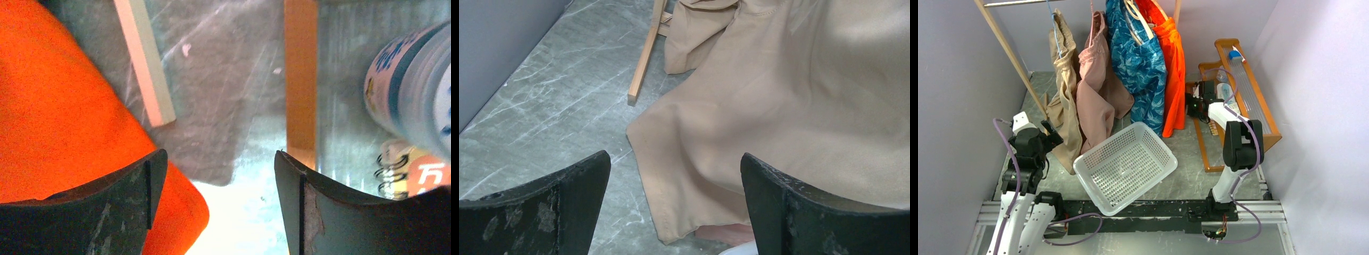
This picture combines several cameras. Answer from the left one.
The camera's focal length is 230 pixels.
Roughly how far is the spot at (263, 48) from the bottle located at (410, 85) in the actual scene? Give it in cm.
Straight line: 9.9 cm.

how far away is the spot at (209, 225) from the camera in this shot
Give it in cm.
It's about 22.5 cm away.

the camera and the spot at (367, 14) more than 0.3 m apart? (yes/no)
No

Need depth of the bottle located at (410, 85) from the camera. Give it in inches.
I'd estimate 4.1 in.

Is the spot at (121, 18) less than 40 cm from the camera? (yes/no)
Yes

